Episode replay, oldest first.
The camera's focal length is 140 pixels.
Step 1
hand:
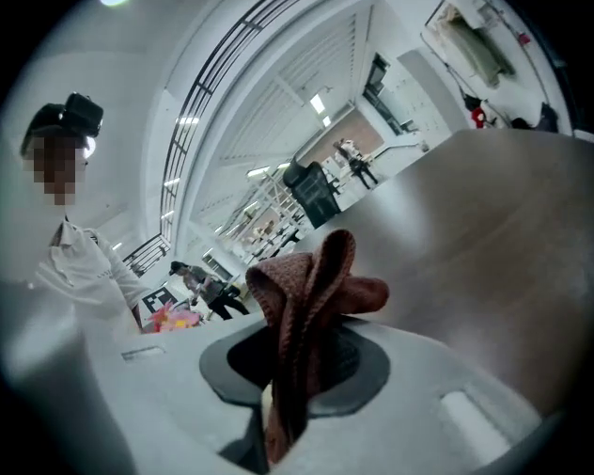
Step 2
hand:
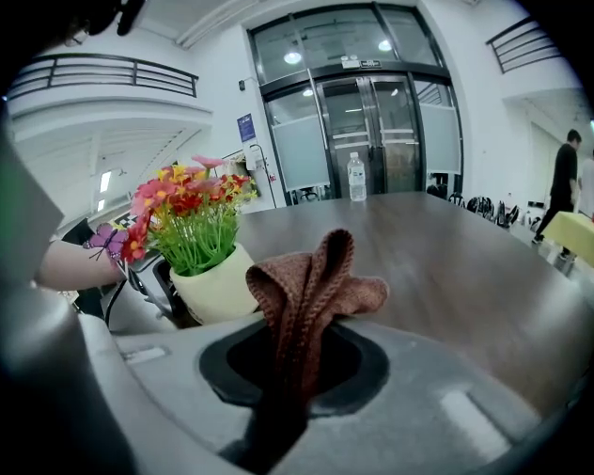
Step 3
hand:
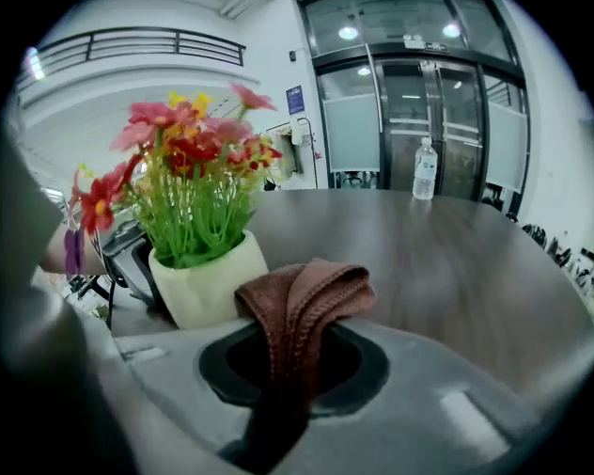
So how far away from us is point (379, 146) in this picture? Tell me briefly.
1.766 m, roughly.
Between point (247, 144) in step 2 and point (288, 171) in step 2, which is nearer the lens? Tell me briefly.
Point (247, 144) in step 2 is closer to the camera.
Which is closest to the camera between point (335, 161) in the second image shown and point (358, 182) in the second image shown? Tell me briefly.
point (358, 182) in the second image shown
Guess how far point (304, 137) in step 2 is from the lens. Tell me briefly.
2.168 m.
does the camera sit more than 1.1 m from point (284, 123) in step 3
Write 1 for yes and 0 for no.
1
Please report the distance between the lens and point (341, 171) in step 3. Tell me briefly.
2.349 m.
